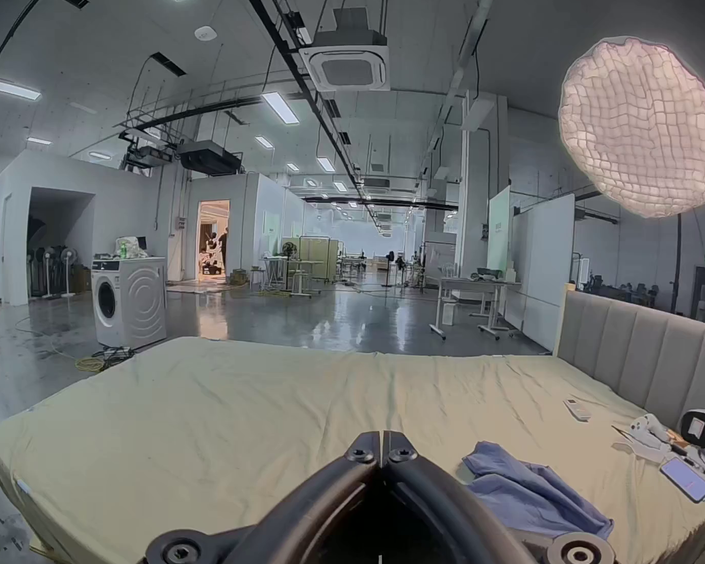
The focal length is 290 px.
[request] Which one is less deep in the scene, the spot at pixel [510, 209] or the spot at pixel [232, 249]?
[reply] the spot at pixel [510, 209]
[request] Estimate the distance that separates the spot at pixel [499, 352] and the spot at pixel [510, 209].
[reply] around 2.19 m
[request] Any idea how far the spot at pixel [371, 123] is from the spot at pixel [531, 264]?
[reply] around 6.36 m
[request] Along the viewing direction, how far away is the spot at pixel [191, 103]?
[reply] around 6.35 m
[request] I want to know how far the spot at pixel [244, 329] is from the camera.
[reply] around 3.42 m
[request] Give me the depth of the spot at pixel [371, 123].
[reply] around 7.64 m
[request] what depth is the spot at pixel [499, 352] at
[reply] around 2.84 m
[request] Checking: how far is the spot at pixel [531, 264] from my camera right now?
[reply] around 3.38 m
